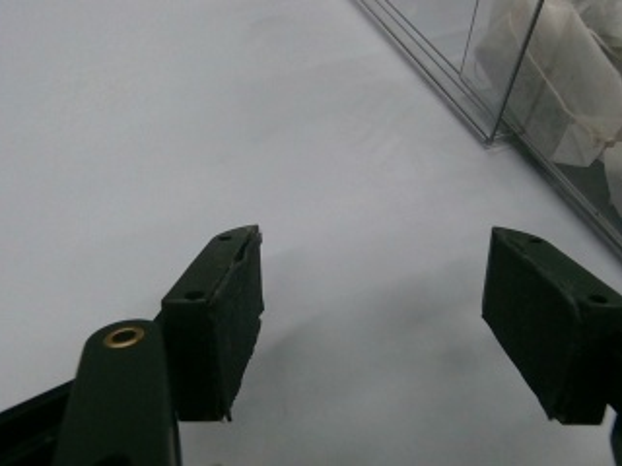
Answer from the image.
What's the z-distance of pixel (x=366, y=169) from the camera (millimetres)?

Somewhere near 153 mm.

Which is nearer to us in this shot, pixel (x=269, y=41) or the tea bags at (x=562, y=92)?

Going with the tea bags at (x=562, y=92).

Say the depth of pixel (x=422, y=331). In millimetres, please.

That's 117 mm.

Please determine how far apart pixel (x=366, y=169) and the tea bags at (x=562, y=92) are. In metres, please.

Approximately 0.066 m.

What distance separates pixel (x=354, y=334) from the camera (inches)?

Maybe 4.6 in.

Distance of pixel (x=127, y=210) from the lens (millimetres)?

About 150 mm.

